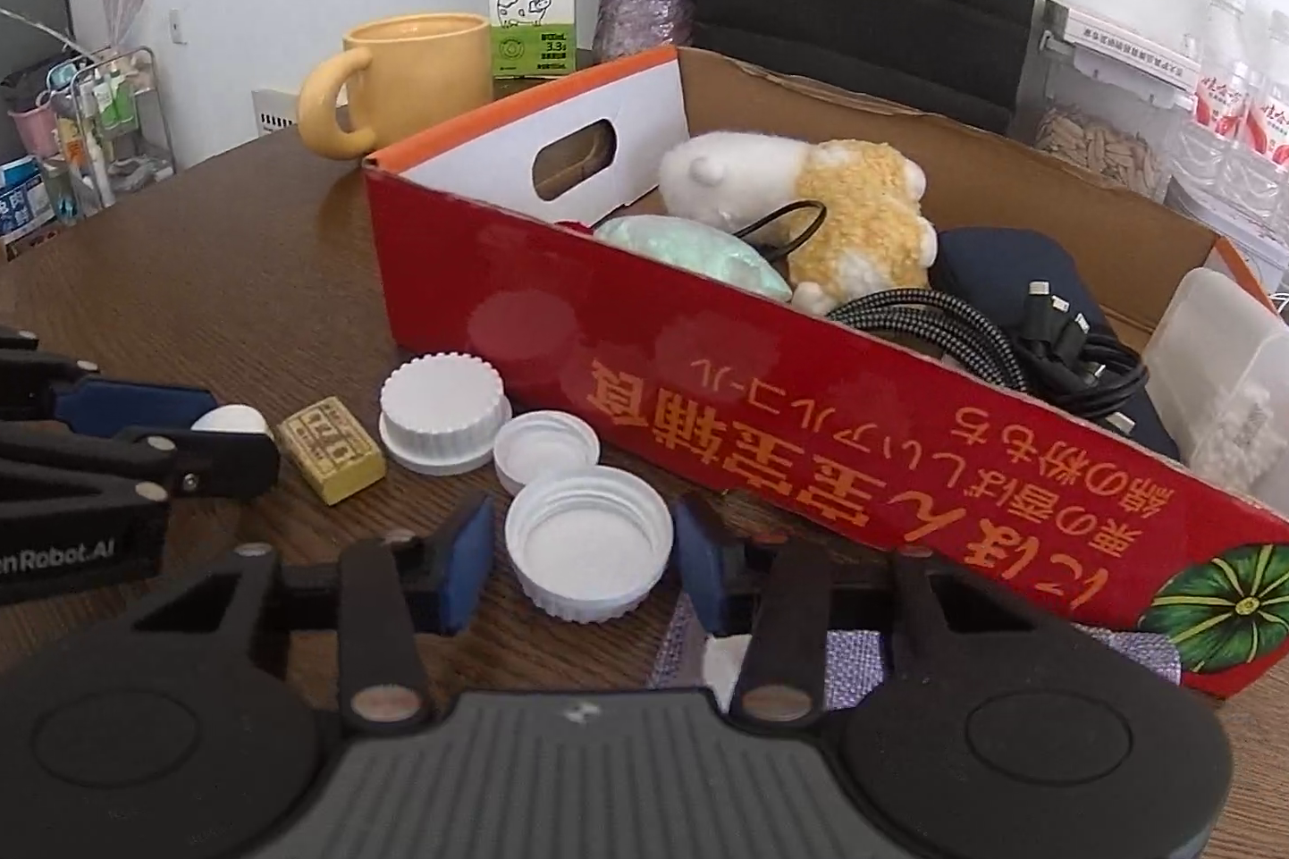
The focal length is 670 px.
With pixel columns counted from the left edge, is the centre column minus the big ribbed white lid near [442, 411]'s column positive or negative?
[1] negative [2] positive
2
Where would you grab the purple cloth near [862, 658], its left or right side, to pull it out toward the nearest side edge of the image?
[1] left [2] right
2
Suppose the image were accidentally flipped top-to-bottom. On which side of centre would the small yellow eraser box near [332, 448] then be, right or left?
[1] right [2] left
2
